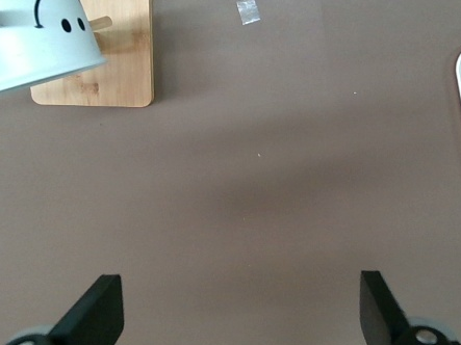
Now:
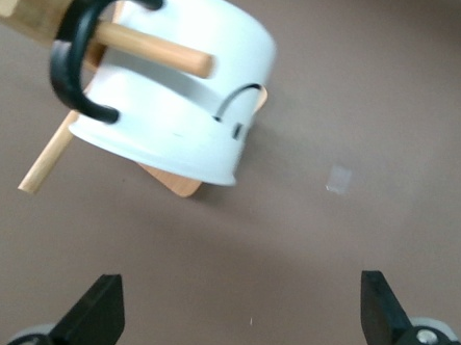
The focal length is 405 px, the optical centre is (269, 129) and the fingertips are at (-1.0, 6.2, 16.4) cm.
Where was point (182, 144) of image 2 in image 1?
[30, 58]
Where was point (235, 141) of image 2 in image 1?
[73, 33]
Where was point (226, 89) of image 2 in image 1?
[29, 2]
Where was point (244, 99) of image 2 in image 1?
[48, 1]
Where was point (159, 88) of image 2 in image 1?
out of view
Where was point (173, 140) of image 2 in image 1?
[21, 59]
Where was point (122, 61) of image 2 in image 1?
out of view
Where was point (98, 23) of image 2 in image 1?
out of view
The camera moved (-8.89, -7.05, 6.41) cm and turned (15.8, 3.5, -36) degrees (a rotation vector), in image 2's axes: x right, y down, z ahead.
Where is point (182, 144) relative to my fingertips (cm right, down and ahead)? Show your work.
In image 1: (30, 58)
Lens distortion: small
Corrected for the turn = (30, 58) rotated by (-15.8, -3.5, 36) degrees = (65, 32)
Parallax in x = 65 - 182 = -117 px
Pixels from centre = 65 - 269 = -204 px
Depth = (focal length * move right - pixels from centre * move ahead) / parallax = (405 * (-8.89) - (-204) * 6.41) / (-117) = (-3600.45 - (-1307.64)) / (-117) = -2292.81 / (-117) = 19.6 cm
Right of the camera = (x - centre x) * depth / focal length = (182 - 269) * 19.6 / 405 = -4.2 cm
Down from the camera = (y - centre y) * depth / focal length = (144 - 129) * 19.6 / 405 = 0.7 cm
Offset = (right, down, depth) - fingertips = (-4.2, 0.7, 19.6) - (-1.0, 6.2, 16.4) = (-3.2, -5.5, 3.2) cm
Would the fingertips close on that exact spot? no
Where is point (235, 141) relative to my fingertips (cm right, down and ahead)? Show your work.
In image 1: (73, 33)
Lens distortion: small
Corrected for the turn = (73, 33) rotated by (-15.8, -3.5, 36) degrees = (115, 39)
Parallax in x = 115 - 235 = -120 px
Pixels from centre = 115 - 269 = -154 px
Depth = (focal length * move right - pixels from centre * move ahead) / parallax = (405 * (-8.89) - (-154) * 6.41) / (-120) = (-3600.45 - (-987.14)) / (-120) = -2613.31 / (-120) = 21.8 cm
Right of the camera = (x - centre x) * depth / focal length = (235 - 269) * 21.8 / 405 = -1.8 cm
Down from the camera = (y - centre y) * depth / focal length = (141 - 129) * 21.8 / 405 = 0.6 cm
Offset = (right, down, depth) - fingertips = (-1.8, 0.6, 21.8) - (-1.0, 6.2, 16.4) = (-0.8, -5.6, 5.4) cm
Would the fingertips close on that exact spot? no
